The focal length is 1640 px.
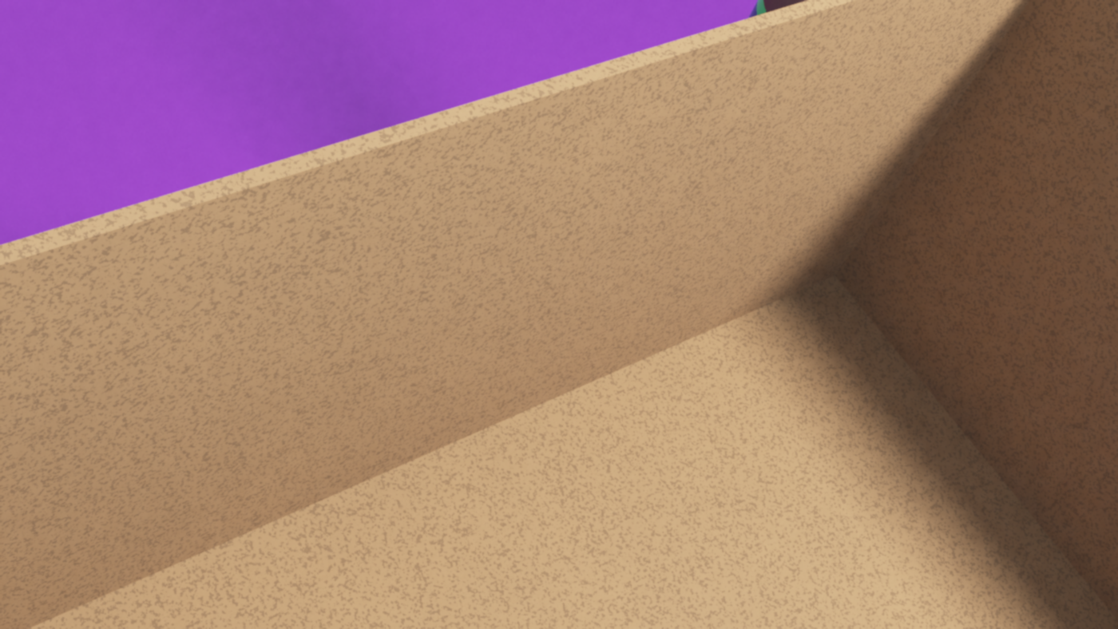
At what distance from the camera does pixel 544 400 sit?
0.682 metres

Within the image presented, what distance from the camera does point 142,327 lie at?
1.471ft

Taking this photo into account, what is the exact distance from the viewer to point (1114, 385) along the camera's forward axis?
66.9 cm

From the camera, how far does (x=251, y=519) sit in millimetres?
601

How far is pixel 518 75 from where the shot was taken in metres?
1.943

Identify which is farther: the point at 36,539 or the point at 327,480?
the point at 327,480

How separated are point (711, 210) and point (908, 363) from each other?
0.182 meters

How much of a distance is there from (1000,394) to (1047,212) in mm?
93

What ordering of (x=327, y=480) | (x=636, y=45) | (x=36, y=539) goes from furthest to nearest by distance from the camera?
1. (x=636, y=45)
2. (x=327, y=480)
3. (x=36, y=539)

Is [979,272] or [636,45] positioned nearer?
[979,272]

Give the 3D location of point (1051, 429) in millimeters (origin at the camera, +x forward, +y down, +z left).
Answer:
(703, 49, -211)

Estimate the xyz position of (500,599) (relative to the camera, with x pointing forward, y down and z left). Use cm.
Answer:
(62.4, 10.8, 2.2)

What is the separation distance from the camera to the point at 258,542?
1.995 feet

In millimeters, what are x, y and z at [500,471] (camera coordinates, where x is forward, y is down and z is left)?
(658, 63, 24)

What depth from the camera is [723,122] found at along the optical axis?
0.564 meters

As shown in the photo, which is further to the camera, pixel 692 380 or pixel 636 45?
pixel 636 45

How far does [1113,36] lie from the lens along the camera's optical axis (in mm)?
617

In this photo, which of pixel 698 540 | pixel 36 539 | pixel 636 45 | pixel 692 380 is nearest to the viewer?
pixel 36 539

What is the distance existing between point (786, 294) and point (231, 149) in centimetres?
109.8

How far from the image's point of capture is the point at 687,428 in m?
0.699

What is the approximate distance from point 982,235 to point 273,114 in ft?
3.981

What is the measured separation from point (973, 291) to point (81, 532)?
1.281 feet

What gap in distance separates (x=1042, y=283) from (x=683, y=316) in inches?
5.89
